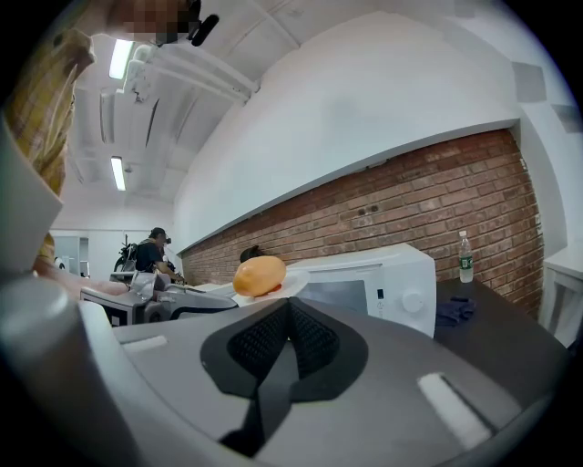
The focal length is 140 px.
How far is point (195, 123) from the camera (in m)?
1.554
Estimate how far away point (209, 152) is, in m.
1.718
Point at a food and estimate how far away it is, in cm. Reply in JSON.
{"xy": [258, 276], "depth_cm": 20.6}
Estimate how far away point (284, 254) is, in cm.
102.6
